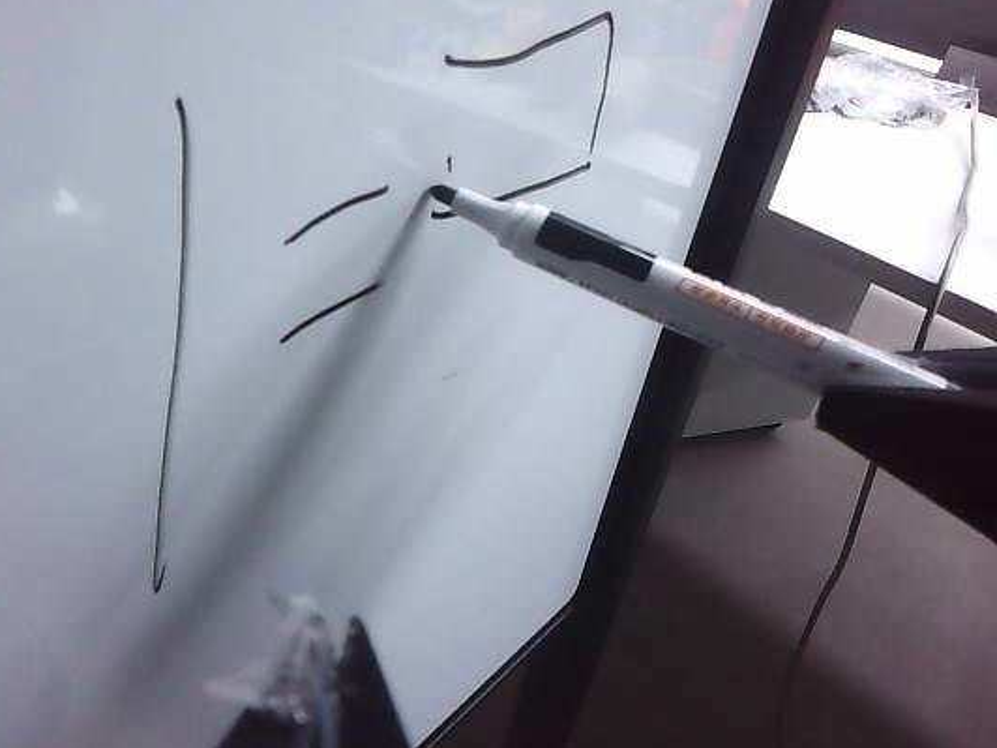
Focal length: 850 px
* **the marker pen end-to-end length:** 12 centimetres
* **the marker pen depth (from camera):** 21 centimetres
